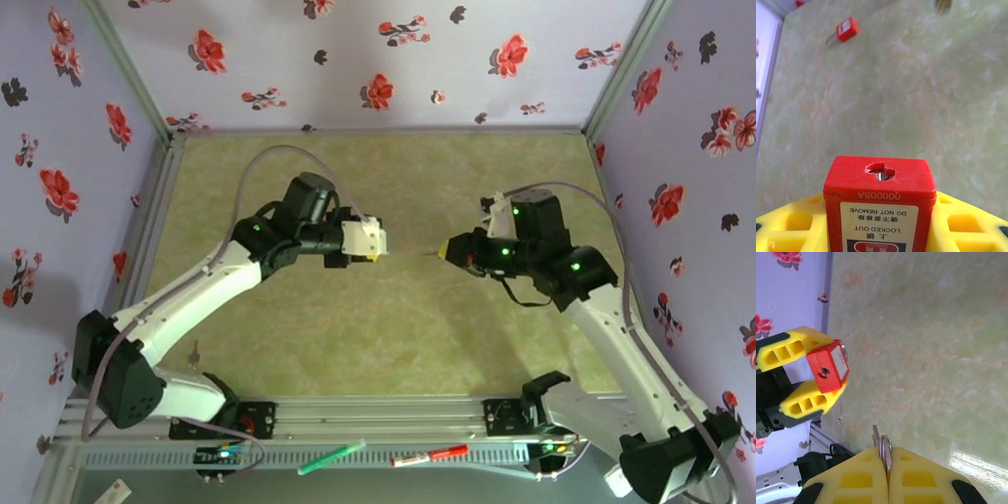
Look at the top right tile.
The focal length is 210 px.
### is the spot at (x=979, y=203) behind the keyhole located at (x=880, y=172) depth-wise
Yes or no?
yes

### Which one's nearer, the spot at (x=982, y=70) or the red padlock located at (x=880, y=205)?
The red padlock located at (x=880, y=205) is nearer.

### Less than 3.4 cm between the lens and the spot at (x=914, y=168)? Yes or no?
no

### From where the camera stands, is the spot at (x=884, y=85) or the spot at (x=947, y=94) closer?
The spot at (x=947, y=94) is nearer.

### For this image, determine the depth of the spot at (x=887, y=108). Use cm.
Roughly 37.1 cm.

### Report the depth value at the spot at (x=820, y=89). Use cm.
Depth: 47.5 cm.

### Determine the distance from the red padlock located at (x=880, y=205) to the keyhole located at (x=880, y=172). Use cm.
About 1.4 cm, straight-line.

